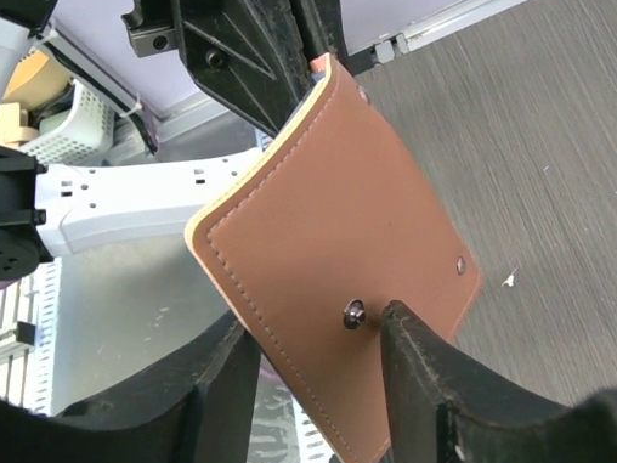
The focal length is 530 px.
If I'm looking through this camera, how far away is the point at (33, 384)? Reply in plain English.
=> In camera coordinates, the point at (33, 384) has a depth of 69.0 cm.
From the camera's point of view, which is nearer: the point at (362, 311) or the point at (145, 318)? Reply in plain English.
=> Looking at the point at (362, 311) and the point at (145, 318), the camera sits closer to the point at (362, 311).
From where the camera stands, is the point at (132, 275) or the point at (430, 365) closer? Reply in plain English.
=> Of the point at (132, 275) and the point at (430, 365), the one in front from the camera's view is the point at (430, 365).
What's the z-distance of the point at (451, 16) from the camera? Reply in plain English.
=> The distance between the lens and the point at (451, 16) is 67.0 cm.
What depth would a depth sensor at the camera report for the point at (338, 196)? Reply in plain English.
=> In camera coordinates, the point at (338, 196) has a depth of 13.0 cm.
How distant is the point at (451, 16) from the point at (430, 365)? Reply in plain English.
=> Between the point at (430, 365) and the point at (451, 16), the distance is 67.0 cm.
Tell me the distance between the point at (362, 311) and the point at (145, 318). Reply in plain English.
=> The estimated distance from the point at (145, 318) to the point at (362, 311) is 57.1 cm.
